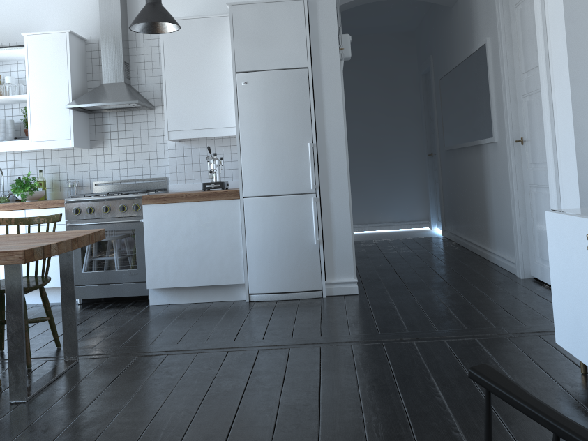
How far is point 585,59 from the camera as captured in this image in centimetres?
329

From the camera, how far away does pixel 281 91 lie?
15.6 feet

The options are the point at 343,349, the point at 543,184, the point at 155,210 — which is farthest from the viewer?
the point at 155,210

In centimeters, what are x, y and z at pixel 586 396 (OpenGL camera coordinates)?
(119, -71, -260)

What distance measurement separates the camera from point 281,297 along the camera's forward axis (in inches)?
192

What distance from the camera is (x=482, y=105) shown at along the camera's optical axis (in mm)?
5815

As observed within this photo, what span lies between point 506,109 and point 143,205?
3079 mm

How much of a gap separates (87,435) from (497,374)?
1.98 m

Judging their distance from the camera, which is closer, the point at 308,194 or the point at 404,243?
the point at 308,194

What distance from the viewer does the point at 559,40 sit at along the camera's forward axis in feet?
11.1

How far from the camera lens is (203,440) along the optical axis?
2431 mm

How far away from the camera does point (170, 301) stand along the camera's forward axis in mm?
5029

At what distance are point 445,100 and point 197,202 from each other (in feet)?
13.0

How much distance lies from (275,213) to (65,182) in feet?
7.32

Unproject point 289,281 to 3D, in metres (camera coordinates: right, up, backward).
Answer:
(-0.04, -0.47, -4.87)

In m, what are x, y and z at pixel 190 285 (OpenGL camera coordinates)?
(-0.82, -0.50, -4.94)

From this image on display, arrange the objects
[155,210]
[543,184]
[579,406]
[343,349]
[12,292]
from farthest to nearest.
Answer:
[155,210] → [543,184] → [343,349] → [12,292] → [579,406]

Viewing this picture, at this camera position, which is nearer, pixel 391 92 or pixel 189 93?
pixel 189 93

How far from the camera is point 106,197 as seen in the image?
509 cm

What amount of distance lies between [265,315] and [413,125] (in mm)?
5923

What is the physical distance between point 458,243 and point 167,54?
4.22 metres

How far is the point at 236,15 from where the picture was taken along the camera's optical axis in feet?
15.6

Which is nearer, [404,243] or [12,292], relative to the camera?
[12,292]
